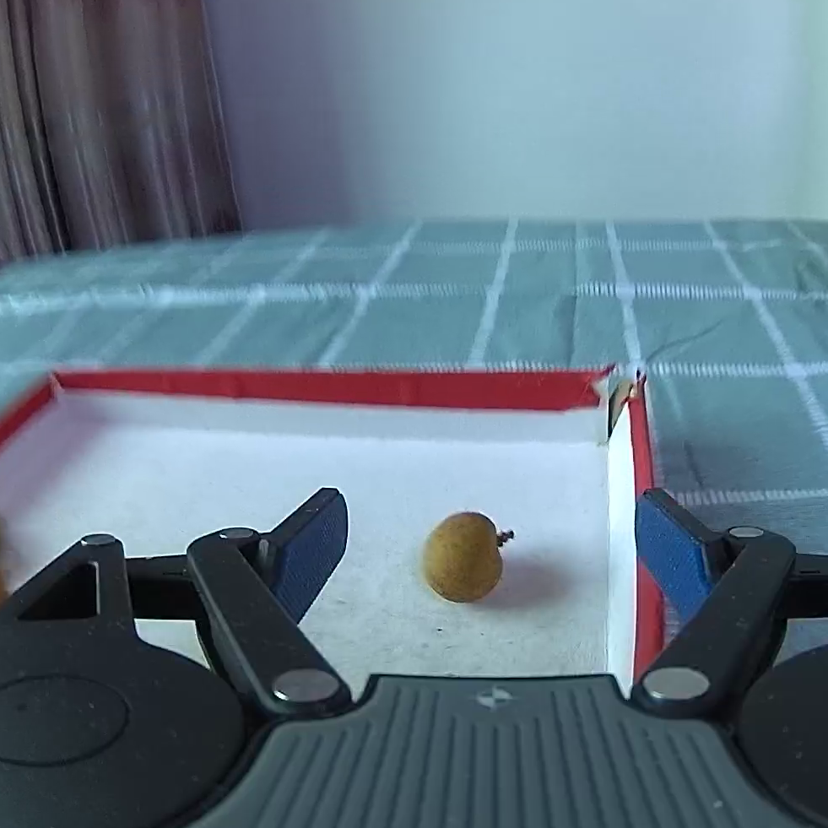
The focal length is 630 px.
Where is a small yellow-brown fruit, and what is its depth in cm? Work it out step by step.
Location: (463, 565)
Endpoints: (424, 545), (502, 567)
Size in the image = √((502 − 424)² + (567 − 545)²) = 81 px
Actual size ≈ 2.7 cm
Distance = focal length × actual size ÷ size in the image = 630 × 2.7 ÷ 81 = 21.0 cm
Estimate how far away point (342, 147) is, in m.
1.188
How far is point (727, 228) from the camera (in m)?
0.554
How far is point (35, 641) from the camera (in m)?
0.053
